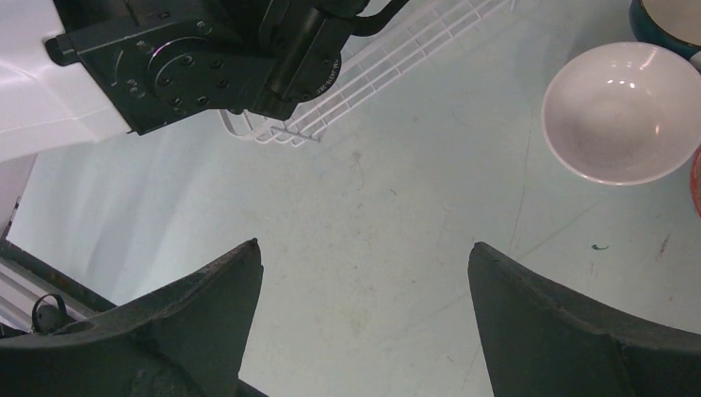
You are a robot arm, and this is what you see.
> Out of the spot at [363, 342] and the spot at [592, 395], which is closer in? Reply in plain English.
The spot at [592, 395] is closer to the camera.
> How far away from the viewer does the spot at [592, 304] sit? Reply in plain English.
Its depth is about 8.6 cm.
> Assess if the spot at [249, 70] is at a larger distance from the camera than the spot at [448, 260].
No
> So how far away from us is the spot at [110, 84] in this picture? Reply in plain English.
It's roughly 17.4 cm from the lens.
> Based on this photo, what's the distance between the spot at [592, 304] and the spot at [448, 260]? Reply in plain English.
29.3 cm or so.
> How much distance separates the camera from the spot at [475, 68]? Reply in plain English.
Somewhere near 39.3 cm.
> how far is it the spot at [110, 84] to the spot at [475, 68]
Reply in plain English.
It comes to 32.2 cm.
> How far does the spot at [363, 342] sit from the spot at [592, 395]? Reply in plain English.
Somewhere around 34.7 cm.
